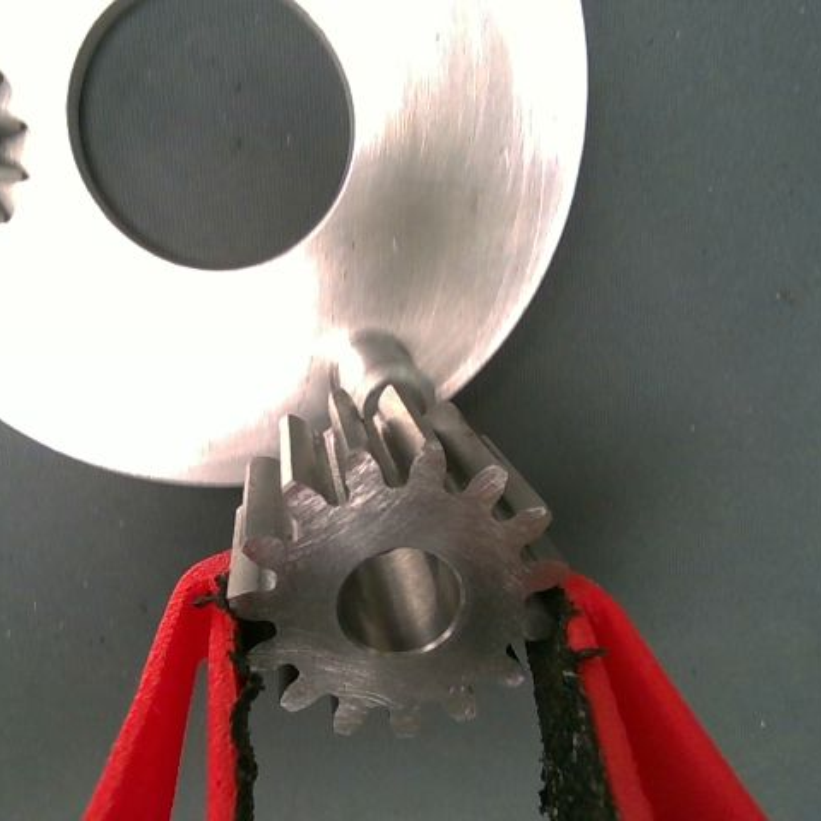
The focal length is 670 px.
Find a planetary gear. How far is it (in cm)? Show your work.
Pixel: (401, 611)
Opposite edges: (282, 431), (474, 687)
Size in the image = sqrt((474 - 282)**2 + (687 - 431)**2) = 320 px
Actual size ~ 4.2 cm
Depth = focal length * actual size / size in the image = 670 * 4.2 / 320 = 8.8 cm
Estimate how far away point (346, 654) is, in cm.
8.4
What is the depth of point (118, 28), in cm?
11.8
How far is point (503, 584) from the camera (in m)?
0.082
